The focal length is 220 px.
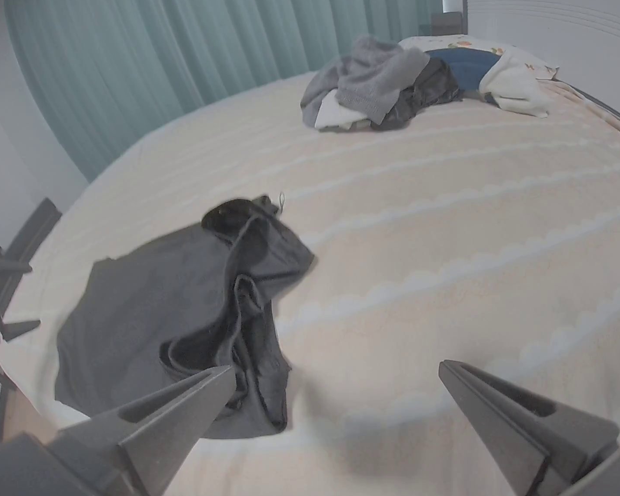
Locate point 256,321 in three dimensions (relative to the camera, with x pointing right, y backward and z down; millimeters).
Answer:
(-38, -153, 51)

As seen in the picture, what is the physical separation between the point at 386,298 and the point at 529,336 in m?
0.10

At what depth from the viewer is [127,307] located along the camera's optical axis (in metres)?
0.20

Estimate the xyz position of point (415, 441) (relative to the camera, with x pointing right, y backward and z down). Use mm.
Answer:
(54, -87, 102)

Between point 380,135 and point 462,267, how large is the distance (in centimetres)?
24.5

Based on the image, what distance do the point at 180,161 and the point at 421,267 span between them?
1.846 ft

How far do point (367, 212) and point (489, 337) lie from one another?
0.475 ft

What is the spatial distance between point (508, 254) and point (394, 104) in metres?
0.27

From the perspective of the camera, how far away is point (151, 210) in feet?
1.18

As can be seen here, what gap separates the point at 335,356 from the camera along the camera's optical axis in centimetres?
13.2

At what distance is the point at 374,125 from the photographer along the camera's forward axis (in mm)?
319

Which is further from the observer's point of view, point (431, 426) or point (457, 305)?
point (457, 305)

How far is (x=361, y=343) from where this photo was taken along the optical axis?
133mm

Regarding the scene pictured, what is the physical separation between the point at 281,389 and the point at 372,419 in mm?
56

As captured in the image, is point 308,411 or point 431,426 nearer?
point 431,426

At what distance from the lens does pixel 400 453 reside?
0.281 feet

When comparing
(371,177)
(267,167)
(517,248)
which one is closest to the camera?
(517,248)

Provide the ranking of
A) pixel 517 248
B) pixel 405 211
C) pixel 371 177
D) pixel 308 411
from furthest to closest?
pixel 371 177 → pixel 405 211 → pixel 517 248 → pixel 308 411

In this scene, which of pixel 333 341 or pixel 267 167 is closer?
pixel 333 341

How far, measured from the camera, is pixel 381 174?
9.52 inches

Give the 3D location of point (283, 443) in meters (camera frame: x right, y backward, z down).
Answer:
(-0.018, -0.104, 0.113)

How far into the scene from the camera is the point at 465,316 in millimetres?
121

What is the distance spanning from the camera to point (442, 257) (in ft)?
0.51
